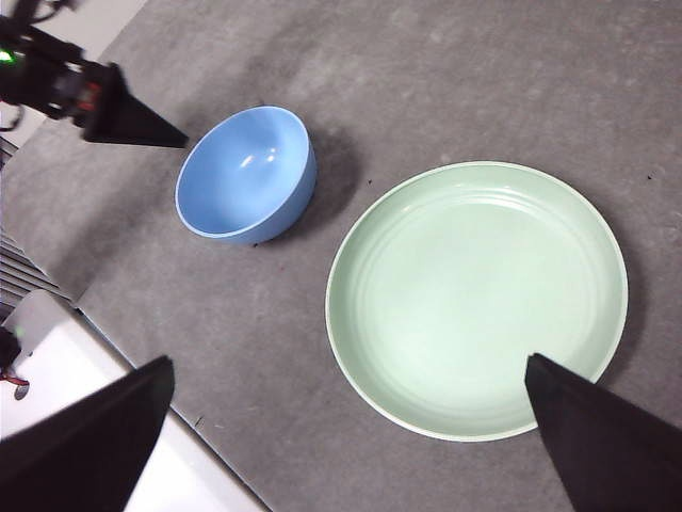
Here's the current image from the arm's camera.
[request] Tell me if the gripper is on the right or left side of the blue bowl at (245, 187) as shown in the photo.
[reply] Right.
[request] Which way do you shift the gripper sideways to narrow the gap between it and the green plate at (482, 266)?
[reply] Right.
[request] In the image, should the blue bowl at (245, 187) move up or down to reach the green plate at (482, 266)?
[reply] Down.
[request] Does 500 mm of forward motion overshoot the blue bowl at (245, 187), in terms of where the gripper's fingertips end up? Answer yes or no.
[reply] Yes.
